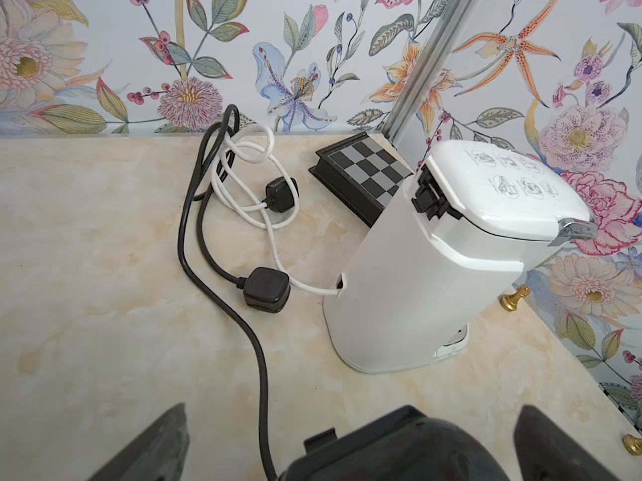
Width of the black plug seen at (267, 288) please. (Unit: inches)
1.9
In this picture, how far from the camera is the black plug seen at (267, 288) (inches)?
13.7
